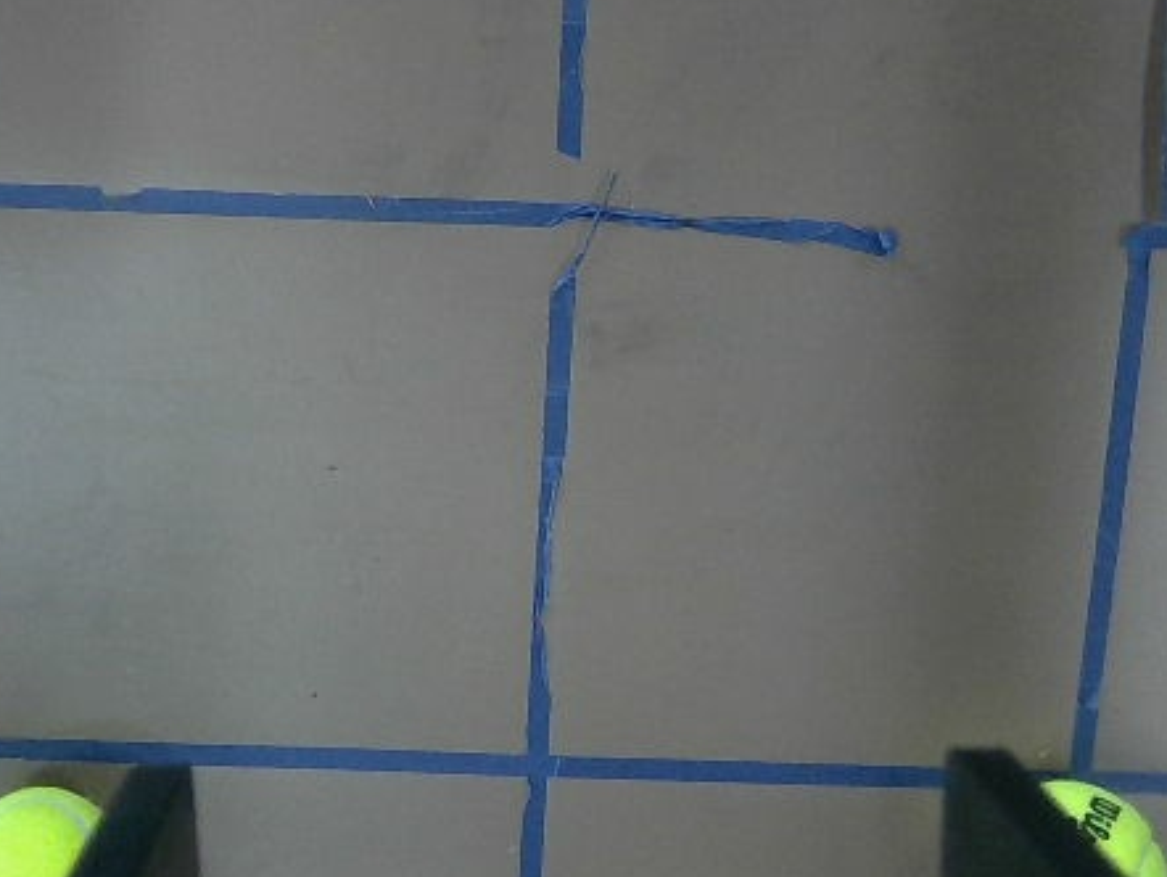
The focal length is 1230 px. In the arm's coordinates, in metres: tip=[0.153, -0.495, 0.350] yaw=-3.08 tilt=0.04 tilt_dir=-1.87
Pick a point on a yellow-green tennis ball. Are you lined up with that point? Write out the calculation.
Yellow-green tennis ball: at (1107, 820)
Going straight down, the gripper lands at: (495, 421)
Error right in the image ~ 0.246 m
Error up in the image ~ -0.166 m
Image right, in the arm's axes = (cos(yaw), sin(yaw)) = (cos(-3.08), sin(-3.08)) = (-0.998, -0.062)
Image up, in the arm's axes = (-sin(yaw), cos(yaw)) = (0.062, -0.998)
Move = error right * image right + error up * image up = 0.246 * (-0.998, -0.062) + (-0.166) * (0.062, -0.998) = (-0.256, 0.150) m
Target = tip + move = (0.153, -0.495) + (-0.256, 0.150) = (-0.103, -0.345) m
Length of the move = sqrt((-0.256)**2 + 0.150**2) = 0.297 m
Lined up (within 0.02 m)? 0.297 >= 0.02, so no
